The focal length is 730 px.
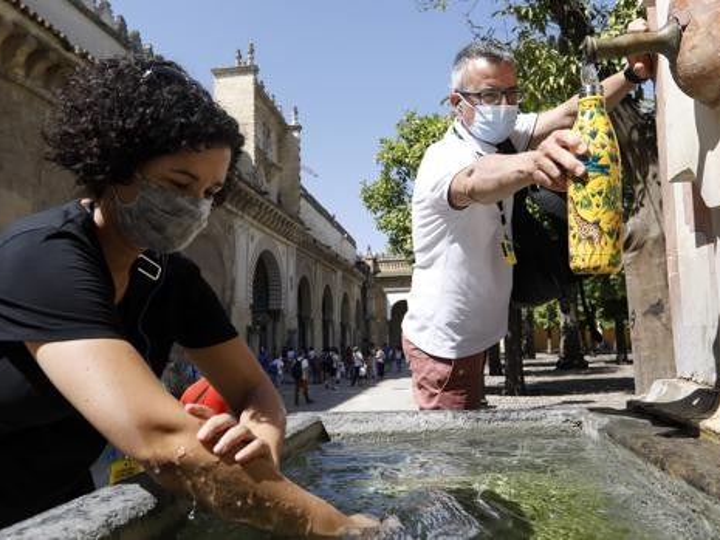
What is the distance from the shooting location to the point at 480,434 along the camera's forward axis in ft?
9.32

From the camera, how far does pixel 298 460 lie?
2559mm

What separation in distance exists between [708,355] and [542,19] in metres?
6.35

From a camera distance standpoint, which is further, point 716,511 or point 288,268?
point 288,268

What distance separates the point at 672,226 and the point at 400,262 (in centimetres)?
4395

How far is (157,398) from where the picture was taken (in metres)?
1.35

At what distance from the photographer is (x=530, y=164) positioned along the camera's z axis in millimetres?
2069

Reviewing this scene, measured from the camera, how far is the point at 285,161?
3147cm

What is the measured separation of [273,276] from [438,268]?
24348mm

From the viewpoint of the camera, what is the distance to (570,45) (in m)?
7.24

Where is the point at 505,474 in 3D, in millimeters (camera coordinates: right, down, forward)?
(447, 627, 2248)

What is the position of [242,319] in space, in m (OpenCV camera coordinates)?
(-3.55, 1.49, 22.03)

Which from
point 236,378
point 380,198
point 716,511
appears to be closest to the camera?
point 716,511

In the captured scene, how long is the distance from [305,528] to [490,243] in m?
1.59

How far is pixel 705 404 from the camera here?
7.34ft

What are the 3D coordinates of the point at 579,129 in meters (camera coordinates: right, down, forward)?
(0.60, -0.38, 1.99)

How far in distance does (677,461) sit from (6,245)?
1.55m

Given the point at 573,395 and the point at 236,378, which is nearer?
the point at 236,378

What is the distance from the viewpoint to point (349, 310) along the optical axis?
3934 centimetres

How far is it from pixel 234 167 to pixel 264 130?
27.0 meters

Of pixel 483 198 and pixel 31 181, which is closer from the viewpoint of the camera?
pixel 483 198

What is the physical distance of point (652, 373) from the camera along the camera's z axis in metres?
5.70

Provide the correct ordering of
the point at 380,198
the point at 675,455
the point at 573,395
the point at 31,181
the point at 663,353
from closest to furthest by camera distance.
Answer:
1. the point at 675,455
2. the point at 663,353
3. the point at 31,181
4. the point at 573,395
5. the point at 380,198
